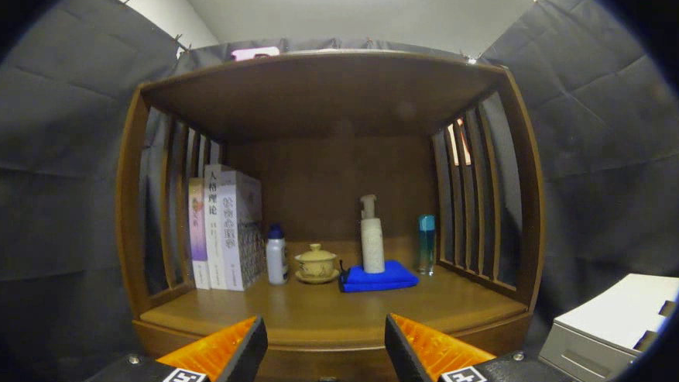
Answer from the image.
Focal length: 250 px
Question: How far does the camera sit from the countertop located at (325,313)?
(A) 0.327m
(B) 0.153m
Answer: A

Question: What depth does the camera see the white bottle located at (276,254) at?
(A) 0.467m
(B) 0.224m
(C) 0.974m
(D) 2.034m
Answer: A

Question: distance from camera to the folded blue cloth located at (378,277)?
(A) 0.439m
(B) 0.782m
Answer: A

